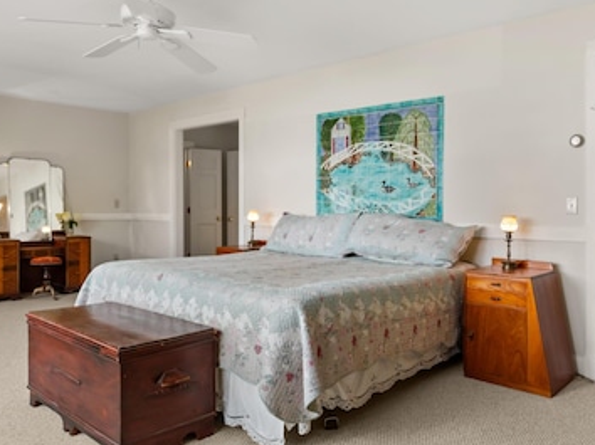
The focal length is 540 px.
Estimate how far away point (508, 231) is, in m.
3.668
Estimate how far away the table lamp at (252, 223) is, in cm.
551.2
